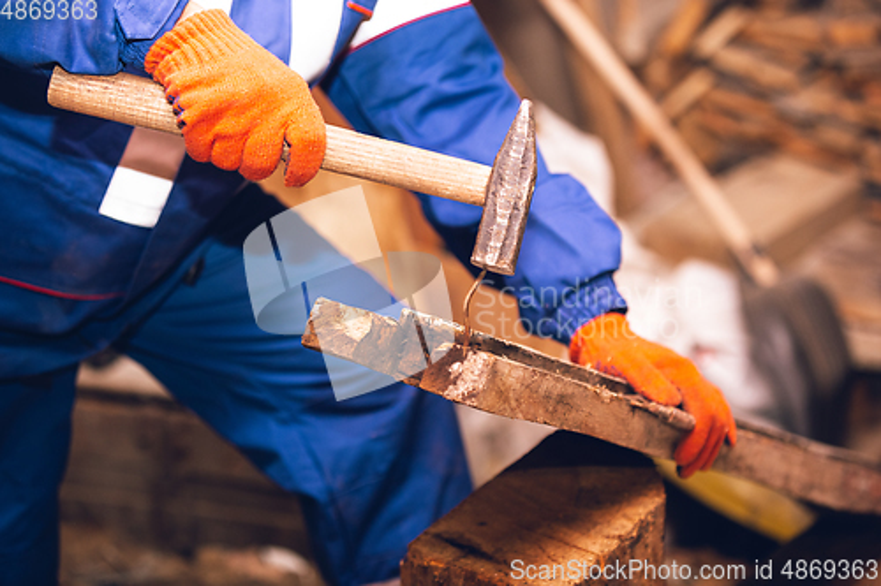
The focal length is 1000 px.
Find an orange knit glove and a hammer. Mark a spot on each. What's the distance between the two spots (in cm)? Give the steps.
Orange knit glove: pixel (236, 99), depth ≈ 62.3 cm
Hammer: pixel (360, 159), depth ≈ 64.4 cm
Difference in the image plane ≈ 8.2 cm
Depth difference = 64.4 - 62.3 = 2.1 cm
Distance = √(difference in the image plane² + depth difference²) = √(8.2² + 2.1²) = 8.5 cm
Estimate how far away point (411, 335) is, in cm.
60.9
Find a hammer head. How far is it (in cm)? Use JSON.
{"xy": [508, 197], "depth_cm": 62.8}
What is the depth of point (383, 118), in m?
0.777
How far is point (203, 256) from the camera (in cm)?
80.1
